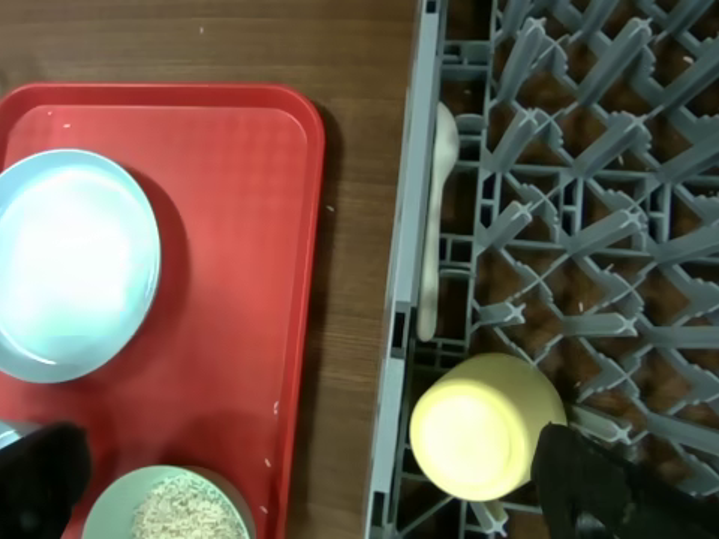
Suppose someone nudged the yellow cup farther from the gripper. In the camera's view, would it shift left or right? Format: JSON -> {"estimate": "right"}
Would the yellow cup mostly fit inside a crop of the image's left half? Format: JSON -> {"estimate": "no"}
